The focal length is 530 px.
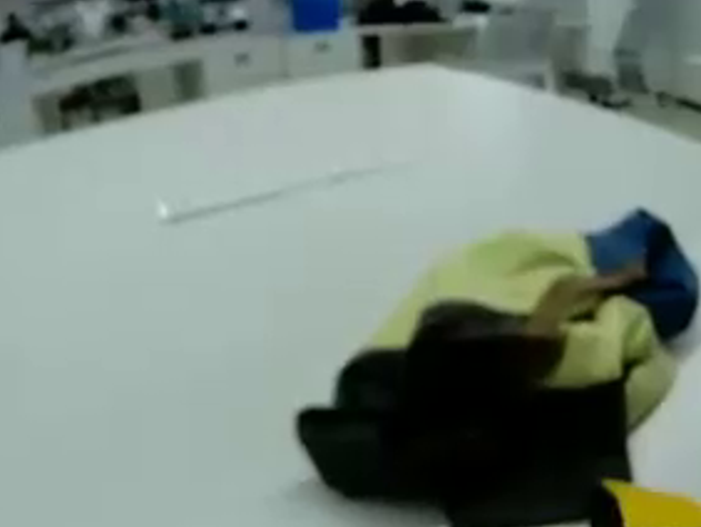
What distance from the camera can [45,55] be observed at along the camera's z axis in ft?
15.01

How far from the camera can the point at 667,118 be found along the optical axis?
11.358ft

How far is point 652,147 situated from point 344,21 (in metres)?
2.32

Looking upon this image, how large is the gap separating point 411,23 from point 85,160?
93.22 inches

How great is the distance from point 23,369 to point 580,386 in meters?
0.33

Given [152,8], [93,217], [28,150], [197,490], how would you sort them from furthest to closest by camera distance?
[152,8] → [28,150] → [93,217] → [197,490]

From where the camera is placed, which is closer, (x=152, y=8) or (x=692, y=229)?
(x=692, y=229)

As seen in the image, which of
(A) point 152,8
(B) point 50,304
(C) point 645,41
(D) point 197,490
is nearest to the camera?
(D) point 197,490

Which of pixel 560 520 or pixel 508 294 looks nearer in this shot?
pixel 560 520

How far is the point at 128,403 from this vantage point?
27.2 cm

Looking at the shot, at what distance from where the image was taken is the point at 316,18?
8.420 ft

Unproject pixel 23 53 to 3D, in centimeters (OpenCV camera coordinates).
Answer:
(-139.1, -93.3, 184.5)

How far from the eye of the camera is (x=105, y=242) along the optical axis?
0.46 m

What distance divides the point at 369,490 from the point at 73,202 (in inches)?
20.54

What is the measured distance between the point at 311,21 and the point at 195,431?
2.69m

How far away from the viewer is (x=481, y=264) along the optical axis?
287mm

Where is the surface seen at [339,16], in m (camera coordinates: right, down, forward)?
(-0.030, -1.295, 2.563)

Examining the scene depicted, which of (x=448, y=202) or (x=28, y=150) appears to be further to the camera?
(x=28, y=150)

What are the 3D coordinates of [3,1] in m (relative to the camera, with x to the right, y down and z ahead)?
(-3.760, -2.993, 4.425)

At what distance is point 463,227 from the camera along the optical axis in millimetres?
447

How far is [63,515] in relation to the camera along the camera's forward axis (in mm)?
202

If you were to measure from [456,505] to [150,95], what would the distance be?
190.30 inches

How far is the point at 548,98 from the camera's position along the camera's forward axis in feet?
2.93
